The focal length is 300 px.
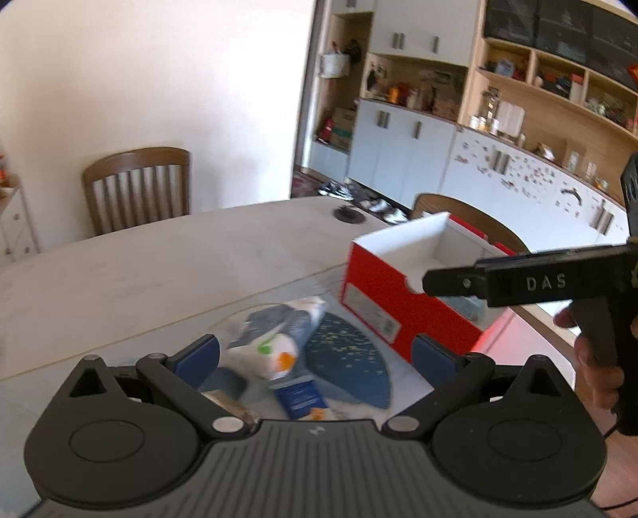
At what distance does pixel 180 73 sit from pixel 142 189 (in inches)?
19.61

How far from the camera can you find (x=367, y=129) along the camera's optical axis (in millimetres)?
2495

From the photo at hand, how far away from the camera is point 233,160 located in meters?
1.28

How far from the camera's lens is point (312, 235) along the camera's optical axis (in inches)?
24.46

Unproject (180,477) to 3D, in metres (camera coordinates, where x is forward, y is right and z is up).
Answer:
(0.040, -0.025, -0.039)

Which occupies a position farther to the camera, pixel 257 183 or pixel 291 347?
pixel 257 183

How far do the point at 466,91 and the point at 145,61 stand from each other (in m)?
2.00

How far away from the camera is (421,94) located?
2245mm

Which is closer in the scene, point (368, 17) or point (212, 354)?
point (212, 354)

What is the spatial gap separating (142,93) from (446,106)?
2.15m

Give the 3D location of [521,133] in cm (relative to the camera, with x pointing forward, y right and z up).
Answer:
(167.1, 153.3, 98.9)

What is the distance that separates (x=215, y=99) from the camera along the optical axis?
1060 mm

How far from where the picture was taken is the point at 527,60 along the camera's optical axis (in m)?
1.33

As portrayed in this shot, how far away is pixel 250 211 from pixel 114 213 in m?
0.76

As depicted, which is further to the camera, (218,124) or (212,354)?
(218,124)

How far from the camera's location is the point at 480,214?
837 mm

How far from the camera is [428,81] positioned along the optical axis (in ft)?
7.09

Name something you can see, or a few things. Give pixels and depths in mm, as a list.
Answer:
- small blue box [299,398]: 298 mm
- red box [394,307]: 370 mm
- dark blue speckled mat [347,358]: 370 mm
- blue-grey packet [278,326]: 311 mm
